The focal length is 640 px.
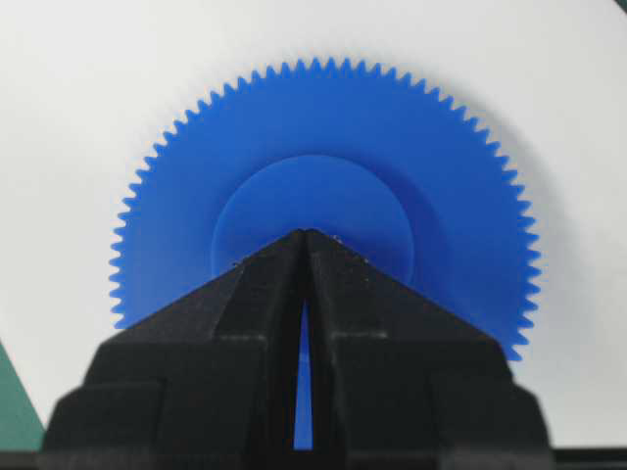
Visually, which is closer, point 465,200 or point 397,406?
point 397,406

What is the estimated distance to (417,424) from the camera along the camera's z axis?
2.65 inches

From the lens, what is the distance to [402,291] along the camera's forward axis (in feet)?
0.350

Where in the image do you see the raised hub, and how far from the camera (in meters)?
[312, 217], 0.170 meters

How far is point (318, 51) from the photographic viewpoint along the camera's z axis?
185 millimetres

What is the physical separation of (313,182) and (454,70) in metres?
0.053

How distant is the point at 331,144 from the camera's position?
0.173 meters

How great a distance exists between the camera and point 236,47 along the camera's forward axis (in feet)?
0.628

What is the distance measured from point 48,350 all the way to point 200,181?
7.7 centimetres

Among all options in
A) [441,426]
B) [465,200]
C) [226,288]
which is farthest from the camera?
[465,200]

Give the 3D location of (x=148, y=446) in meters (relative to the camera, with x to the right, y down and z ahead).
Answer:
(-0.016, 0.020, 0.063)

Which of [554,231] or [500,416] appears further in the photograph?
[554,231]

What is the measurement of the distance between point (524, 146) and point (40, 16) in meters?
0.157

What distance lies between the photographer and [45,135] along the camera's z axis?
0.671 feet

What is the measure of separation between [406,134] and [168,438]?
12.5 cm

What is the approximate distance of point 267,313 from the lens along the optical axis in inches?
3.76

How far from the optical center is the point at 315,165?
0.561 feet

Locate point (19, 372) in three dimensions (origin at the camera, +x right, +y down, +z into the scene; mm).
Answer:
(-93, 41, 204)
